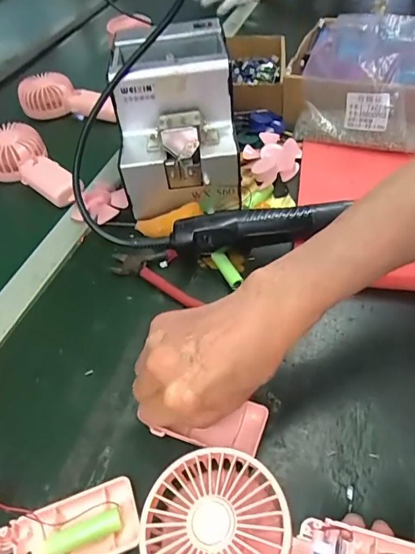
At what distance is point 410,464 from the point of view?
30.1cm

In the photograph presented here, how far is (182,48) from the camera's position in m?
0.490

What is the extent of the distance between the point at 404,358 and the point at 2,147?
21.21 inches

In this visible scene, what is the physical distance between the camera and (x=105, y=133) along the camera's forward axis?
24.94 inches

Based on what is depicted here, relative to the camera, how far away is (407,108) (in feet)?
1.677

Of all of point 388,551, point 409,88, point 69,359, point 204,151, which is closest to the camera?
point 388,551

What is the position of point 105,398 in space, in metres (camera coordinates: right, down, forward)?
(-0.086, 0.101, 0.356)

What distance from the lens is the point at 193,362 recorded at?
26.9 cm

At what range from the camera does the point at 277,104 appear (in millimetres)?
603

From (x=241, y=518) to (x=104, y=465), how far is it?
120 mm

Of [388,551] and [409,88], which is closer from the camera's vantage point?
[388,551]

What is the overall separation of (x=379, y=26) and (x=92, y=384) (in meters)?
0.462

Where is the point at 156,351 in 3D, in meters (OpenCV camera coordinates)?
(-0.033, 0.048, 0.275)

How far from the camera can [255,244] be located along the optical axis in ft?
1.411

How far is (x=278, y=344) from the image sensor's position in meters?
0.284

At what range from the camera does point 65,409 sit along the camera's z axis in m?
0.353

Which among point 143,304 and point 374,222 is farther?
point 143,304

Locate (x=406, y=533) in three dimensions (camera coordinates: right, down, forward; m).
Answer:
(0.129, 0.166, 0.276)

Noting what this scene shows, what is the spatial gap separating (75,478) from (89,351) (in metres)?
0.109

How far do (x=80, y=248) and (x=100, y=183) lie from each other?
102mm

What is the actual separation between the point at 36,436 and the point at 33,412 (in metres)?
0.022

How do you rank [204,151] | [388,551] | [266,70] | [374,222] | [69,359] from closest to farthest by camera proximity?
[388,551]
[374,222]
[69,359]
[204,151]
[266,70]

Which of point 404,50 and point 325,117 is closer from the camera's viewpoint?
point 404,50
